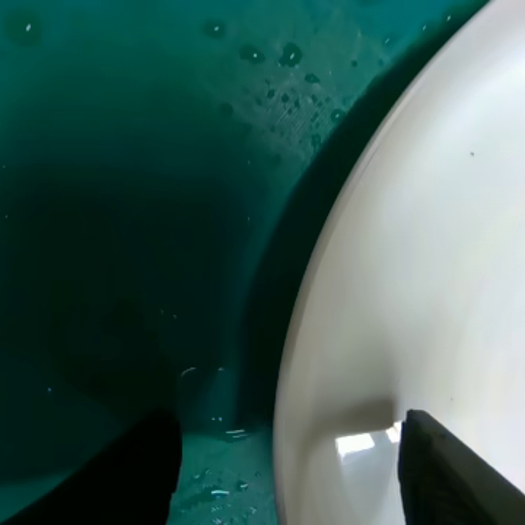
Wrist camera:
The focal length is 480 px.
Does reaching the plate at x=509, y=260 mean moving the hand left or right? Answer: right
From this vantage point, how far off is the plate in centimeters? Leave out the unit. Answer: 9.9
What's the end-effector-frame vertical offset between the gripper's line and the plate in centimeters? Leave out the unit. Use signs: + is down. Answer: -2.9
